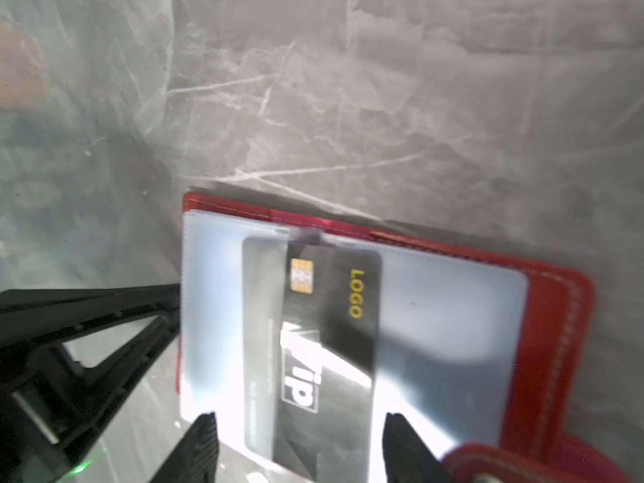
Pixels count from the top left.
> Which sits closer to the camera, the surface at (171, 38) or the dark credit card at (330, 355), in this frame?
dark credit card at (330, 355)
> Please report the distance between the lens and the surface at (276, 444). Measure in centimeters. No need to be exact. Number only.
13
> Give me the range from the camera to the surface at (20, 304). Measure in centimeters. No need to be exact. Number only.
12
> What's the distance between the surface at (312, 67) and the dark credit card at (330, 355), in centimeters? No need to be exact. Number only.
9
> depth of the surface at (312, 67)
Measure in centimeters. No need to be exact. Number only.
12
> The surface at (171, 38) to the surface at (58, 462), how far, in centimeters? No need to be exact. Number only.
18
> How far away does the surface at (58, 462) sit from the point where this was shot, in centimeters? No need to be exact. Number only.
13
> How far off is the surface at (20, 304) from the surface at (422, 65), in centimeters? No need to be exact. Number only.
17
